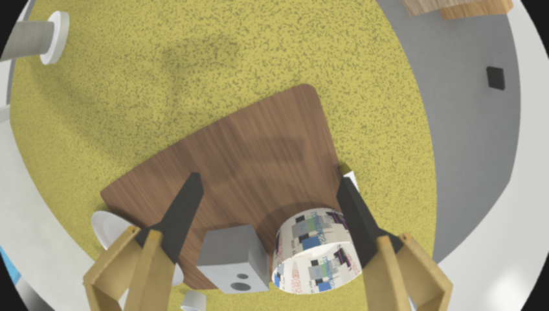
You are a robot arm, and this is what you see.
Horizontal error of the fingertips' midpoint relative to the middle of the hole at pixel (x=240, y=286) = 16.2cm
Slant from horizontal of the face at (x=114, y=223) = 0°
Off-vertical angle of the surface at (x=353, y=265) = 5°
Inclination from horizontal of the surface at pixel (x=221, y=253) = 90°
